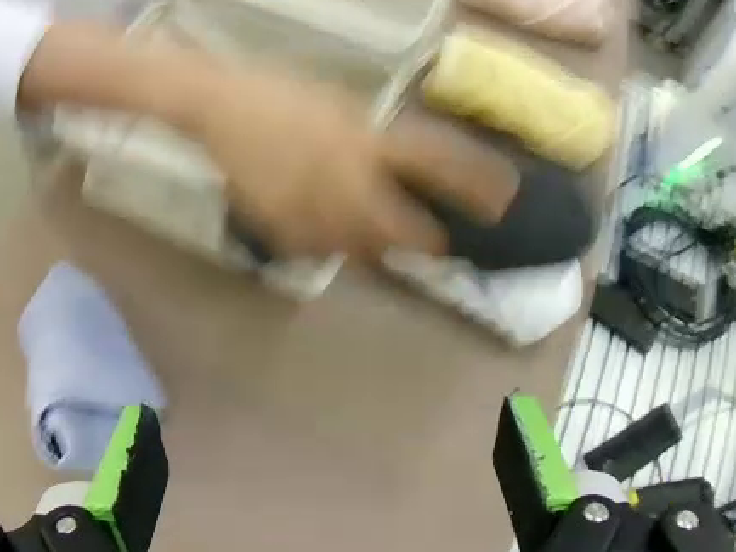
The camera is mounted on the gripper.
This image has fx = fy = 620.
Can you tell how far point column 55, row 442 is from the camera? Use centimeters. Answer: 33.7cm
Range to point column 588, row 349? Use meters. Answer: 0.792m
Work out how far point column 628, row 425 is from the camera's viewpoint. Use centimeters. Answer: 75.7cm
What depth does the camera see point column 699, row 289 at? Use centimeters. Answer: 85.5cm
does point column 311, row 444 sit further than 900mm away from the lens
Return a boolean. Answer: false
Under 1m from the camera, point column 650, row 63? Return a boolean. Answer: false
